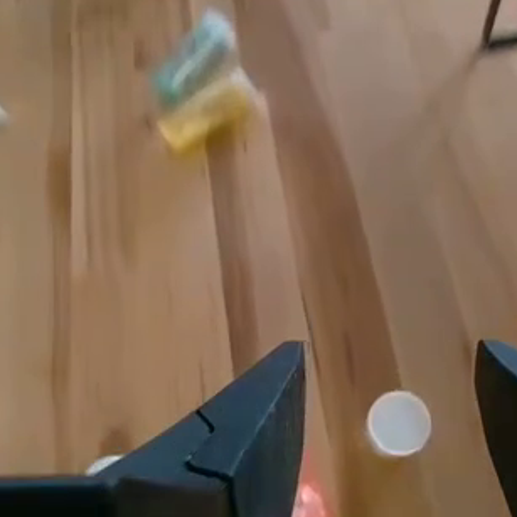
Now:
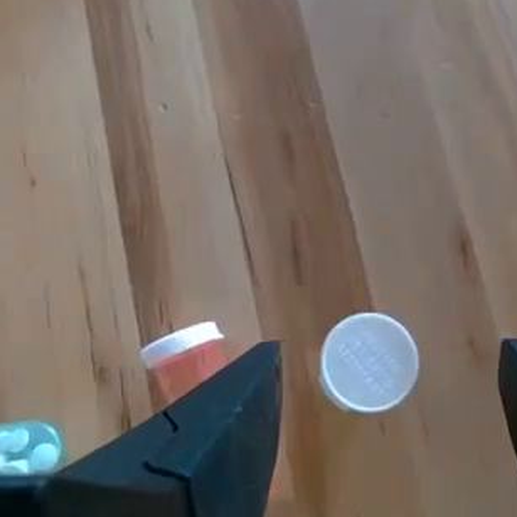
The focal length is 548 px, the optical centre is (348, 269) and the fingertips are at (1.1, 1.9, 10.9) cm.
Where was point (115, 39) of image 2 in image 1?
[229, 209]
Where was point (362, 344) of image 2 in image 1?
[395, 406]
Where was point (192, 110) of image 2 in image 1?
[279, 259]
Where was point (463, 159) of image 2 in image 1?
[467, 288]
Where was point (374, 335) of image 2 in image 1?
[402, 406]
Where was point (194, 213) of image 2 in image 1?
[278, 326]
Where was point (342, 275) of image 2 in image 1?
[380, 368]
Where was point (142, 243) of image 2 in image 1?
[242, 346]
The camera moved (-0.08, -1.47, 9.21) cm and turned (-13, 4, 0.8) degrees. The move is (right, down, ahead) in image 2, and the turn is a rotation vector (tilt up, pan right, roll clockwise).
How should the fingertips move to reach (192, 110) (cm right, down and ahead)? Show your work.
In image 1: (279, 259)
Lens distortion: small
Without the rotation = (279, 259) rotated by (13, -4, -0.8) degrees = (236, 132)
Parallax in x = 236 - 192 = 44 px
Pixels from centre = 236 - 348 = -112 px
Depth = (focal length · move right - pixels from centre · move ahead) / parallax = (548 · (-0.08) - (-112) · 9.21) / 44 = (-43.84 - (-1031.52)) / 44 = 987.68 / 44 = 22.4 cm
Right of the camera = (x - centre x) · depth / focal length = (192 - 348) · 22.4 / 548 = -6.4 cm
Down from the camera = (y - centre y) · depth / focal length = (110 - 269) · 22.4 / 548 = -6.5 cm
From the fingertips = (right, down, depth) - fingertips = (-6.4, -6.5, 22.4) - (1.1, 1.9, 10.9) = (-7.5, -8.4, 11.5) cm
If I closed now, would that point be between the fingertips? no
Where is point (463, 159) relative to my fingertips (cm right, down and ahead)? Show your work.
In image 1: (467, 288)
Lens distortion: small
Without the rotation = (467, 288) rotated by (13, -4, -0.8) degrees = (428, 161)
Parallax in x = 428 - 463 = -35 px
Pixels from centre = 428 - 348 = 80 px
Depth = (focal length · move right - pixels from centre · move ahead) / parallax = (548 · (-0.08) - 80 · 9.21) / (-35) = (-43.84 - 736.8) / (-35) = -780.64 / (-35) = 22.3 cm
Right of the camera = (x - centre x) · depth / focal length = (463 - 348) · 22.3 / 548 = 4.7 cm
Down from the camera = (y - centre y) · depth / focal length = (159 - 269) · 22.3 / 548 = -4.5 cm
From the fingertips = (right, down, depth) - fingertips = (4.7, -4.5, 22.3) - (1.1, 1.9, 10.9) = (3.6, -6.4, 11.4) cm
If I closed now, would that point be between the fingertips? no
